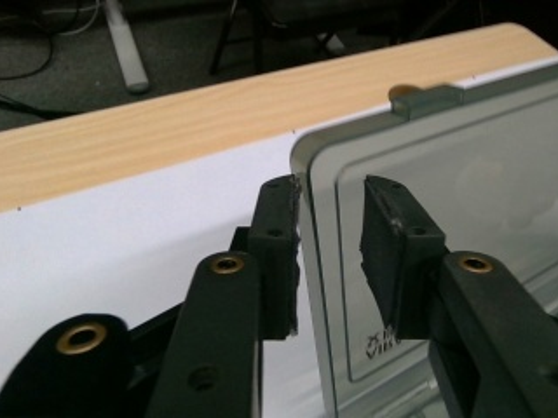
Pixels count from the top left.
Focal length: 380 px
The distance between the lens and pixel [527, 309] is 0.060 m.
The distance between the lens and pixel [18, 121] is 1.162 m.
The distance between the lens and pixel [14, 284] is 0.227 m.
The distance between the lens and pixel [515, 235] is 0.182 m.
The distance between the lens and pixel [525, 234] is 0.185 m.
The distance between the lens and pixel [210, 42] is 1.452 m.
